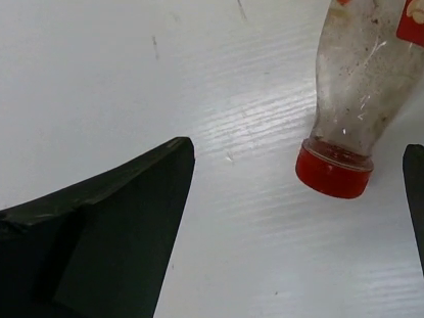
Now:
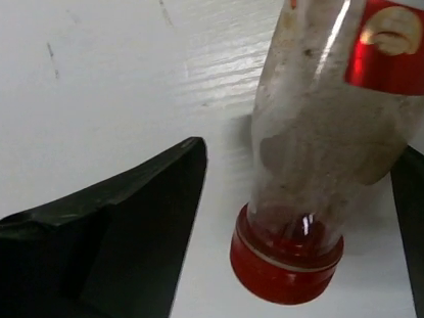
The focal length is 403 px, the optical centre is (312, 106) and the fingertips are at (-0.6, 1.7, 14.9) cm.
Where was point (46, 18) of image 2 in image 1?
[154, 18]
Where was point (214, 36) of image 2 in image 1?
[275, 27]
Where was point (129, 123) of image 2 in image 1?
[208, 90]
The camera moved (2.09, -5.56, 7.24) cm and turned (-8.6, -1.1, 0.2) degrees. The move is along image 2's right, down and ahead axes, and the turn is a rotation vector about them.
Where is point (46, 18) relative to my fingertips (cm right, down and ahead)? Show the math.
Same point in image 1: (154, 18)
Lens distortion: small
Corrected for the turn = (154, 18) rotated by (8.6, 1.1, -0.2) degrees = (155, -47)
Parallax in x = 155 - 46 = 109 px
Pixels from centre = 155 - 312 = -157 px
Depth = (focal length × move right - pixels from centre × move ahead) / parallax = (403 × 2.09 - (-157) × 7.24) / 109 = (842.27 - (-1136.68)) / 109 = 1978.95 / 109 = 18.2 cm
Right of the camera ≈ -12.2 cm
Down from the camera ≈ -4.0 cm
Offset = (right, down, depth) - fingertips = (-12.2, -4.0, 18.2) - (-0.6, 1.7, 14.9) = (-11.6, -5.7, 3.3) cm
Is that point where the fingertips would close? no
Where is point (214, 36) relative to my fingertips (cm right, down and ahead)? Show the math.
Same point in image 1: (275, 27)
Lens distortion: small
Corrected for the turn = (275, 27) rotated by (8.6, 1.1, -0.2) degrees = (281, -38)
Parallax in y = -38 - 36 = -74 px
Pixels from centre = -38 - 106 = -144 px
Depth = (focal length × move down - pixels from centre × move ahead) / parallax = (403 × (-5.56) - (-144) × 7.24) / (-74) = (-2240.68 - (-1042.56)) / (-74) = -1198.12 / (-74) = 16.2 cm
Right of the camera = (x - centre x) × depth / focal length = (214 - 312) × 16.2 / 403 = -3.9 cm
Down from the camera = (y - centre y) × depth / focal length = (36 - 106) × 16.2 / 403 = -2.8 cm
Offset = (right, down, depth) - fingertips = (-3.9, -2.8, 16.2) - (-0.6, 1.7, 14.9) = (-3.3, -4.5, 1.3) cm
Is that point where the fingertips would close? no
